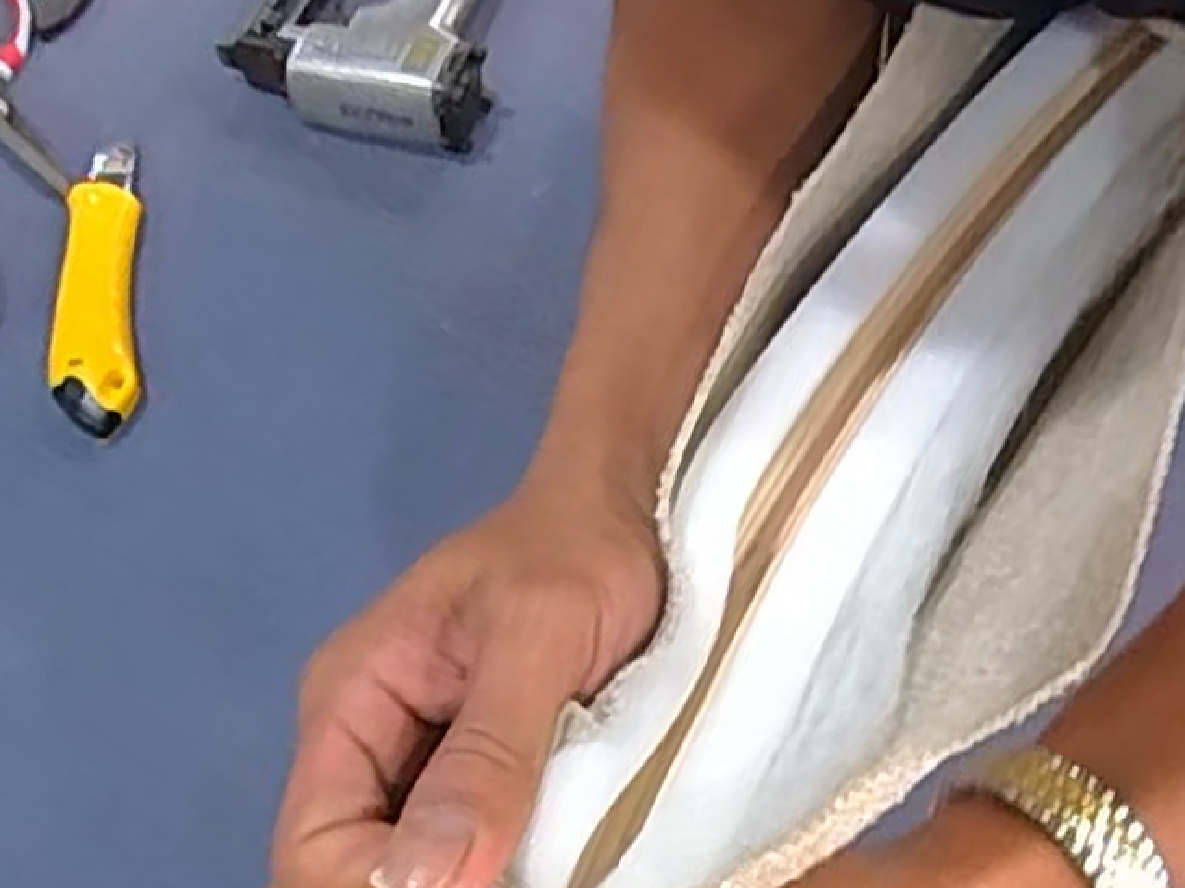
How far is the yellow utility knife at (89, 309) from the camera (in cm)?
59.8
